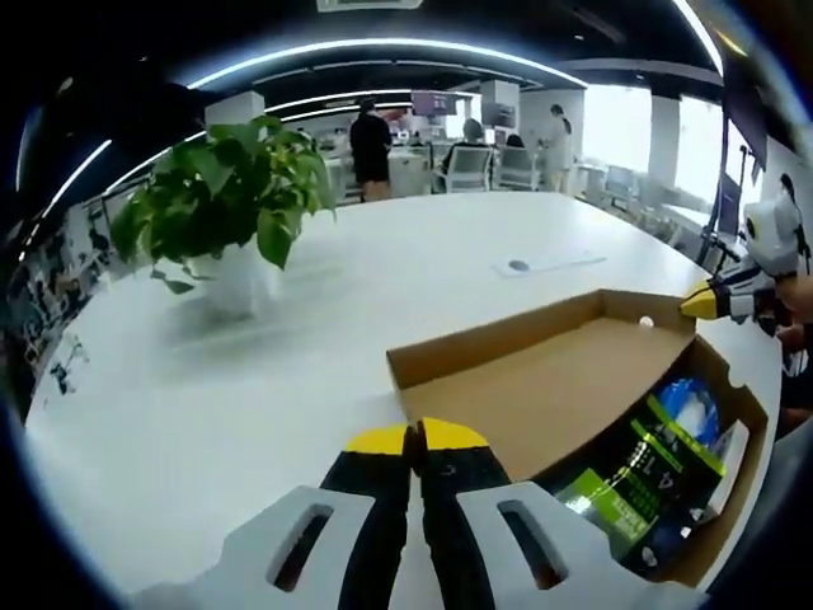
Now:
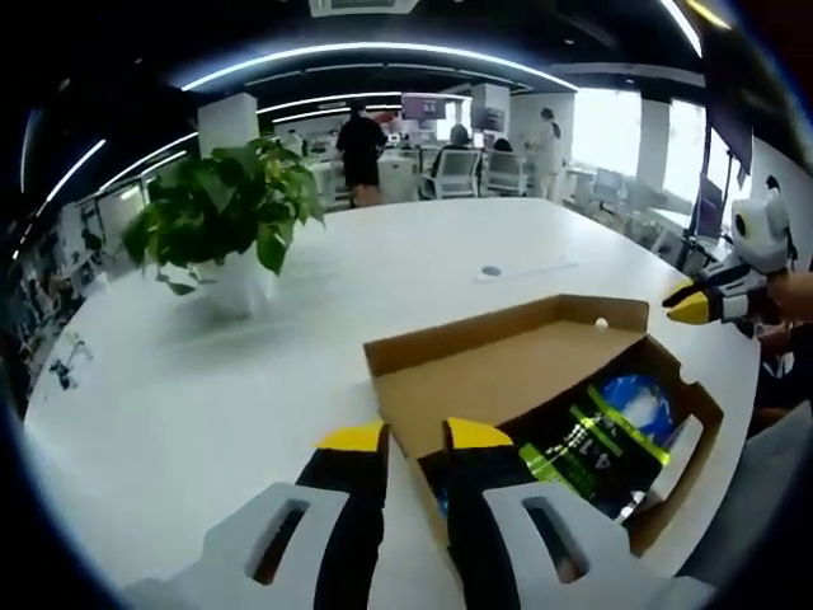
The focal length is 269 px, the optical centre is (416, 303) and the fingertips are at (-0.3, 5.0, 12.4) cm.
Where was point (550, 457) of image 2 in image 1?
[612, 481]
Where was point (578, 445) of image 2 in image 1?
[642, 465]
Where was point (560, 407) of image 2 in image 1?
[624, 423]
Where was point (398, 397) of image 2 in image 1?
[429, 409]
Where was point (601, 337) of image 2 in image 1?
[648, 337]
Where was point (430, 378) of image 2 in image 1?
[467, 390]
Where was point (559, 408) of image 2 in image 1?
[622, 424]
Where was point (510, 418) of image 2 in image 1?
[582, 443]
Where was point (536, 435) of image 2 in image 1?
[597, 457]
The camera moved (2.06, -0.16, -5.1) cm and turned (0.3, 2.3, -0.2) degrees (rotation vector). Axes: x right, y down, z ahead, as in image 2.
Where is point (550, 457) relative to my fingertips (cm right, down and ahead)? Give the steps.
Same point in image 1: (612, 481)
Lens distortion: too large to triangulate
Depth: about 17.0 cm
Right of the camera: about 10.7 cm
Down from the camera: about 12.4 cm
From the fingertips = (right, down, depth) - fingertips = (10.7, 12.4, 17.0) - (-0.3, 5.0, 12.4) = (11.0, 7.4, 4.6) cm
Would closing now pinch that exact spot? no
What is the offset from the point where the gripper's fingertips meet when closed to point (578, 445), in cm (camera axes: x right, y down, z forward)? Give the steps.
Same point in image 1: (642, 465)
Lens distortion: too large to triangulate
Depth: about 16.9 cm
Right of the camera: about 13.3 cm
Down from the camera: about 11.7 cm
From the fingertips = (right, down, depth) - fingertips = (13.3, 11.7, 16.9) - (-0.3, 5.0, 12.4) = (13.6, 6.7, 4.5) cm
Would closing now pinch that exact spot? no
